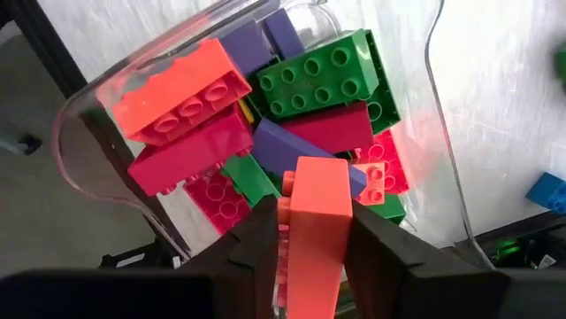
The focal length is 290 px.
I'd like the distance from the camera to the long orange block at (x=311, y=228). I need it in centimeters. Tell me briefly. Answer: Around 9.0 centimeters.
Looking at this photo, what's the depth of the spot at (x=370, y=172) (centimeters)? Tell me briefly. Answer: Looks like 20.4 centimeters.
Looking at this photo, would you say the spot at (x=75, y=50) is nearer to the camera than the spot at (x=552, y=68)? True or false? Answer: true
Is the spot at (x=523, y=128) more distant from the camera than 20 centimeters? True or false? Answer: true
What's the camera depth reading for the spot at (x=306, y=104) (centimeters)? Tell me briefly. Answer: Roughly 16.6 centimeters.
